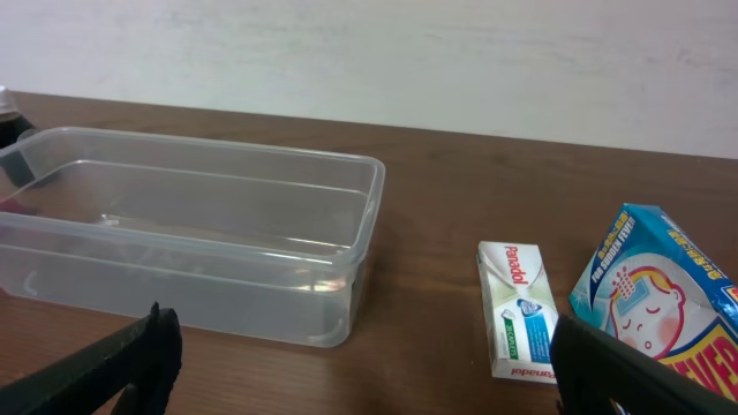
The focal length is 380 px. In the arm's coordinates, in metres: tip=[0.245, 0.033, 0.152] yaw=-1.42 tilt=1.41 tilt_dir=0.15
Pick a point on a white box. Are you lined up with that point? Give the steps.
White box: pixel (521, 316)
Spot straight below the gripper: below the picture
Gap right in the picture ≈ 0.112 m
Gap up in the picture ≈ 0.123 m
Picture right, in the arm's axes = (cos(yaw), sin(yaw)) = (cos(-1.42), sin(-1.42)) = (0.150, -0.989)
Picture up, in the arm's axes = (-sin(yaw), cos(yaw)) = (0.989, 0.150)
Move = gap right × picture right + gap up × picture up = 0.112 × (0.150, -0.989) + 0.123 × (0.989, 0.150) = (0.138, -0.092) m
Goal = tip + move = (0.245, 0.033) + (0.138, -0.092) = (0.383, -0.059) m
Distance to move = √(0.138² + (-0.092)²) = 0.166 m
Lined up (within 0.02 m)? 0.166 ≥ 0.02, so no
